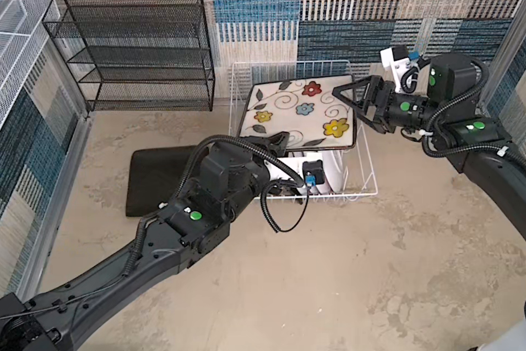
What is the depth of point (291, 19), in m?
1.069
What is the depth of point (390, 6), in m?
1.045
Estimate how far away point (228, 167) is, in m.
0.542
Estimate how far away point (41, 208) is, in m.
1.048
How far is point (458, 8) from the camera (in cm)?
104.7
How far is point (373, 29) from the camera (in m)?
1.094
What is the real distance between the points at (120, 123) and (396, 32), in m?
0.814
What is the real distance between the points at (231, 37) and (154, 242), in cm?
71.4
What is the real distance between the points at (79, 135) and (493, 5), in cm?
116.8
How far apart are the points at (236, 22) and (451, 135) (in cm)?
65.0
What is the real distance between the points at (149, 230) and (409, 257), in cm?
62.4
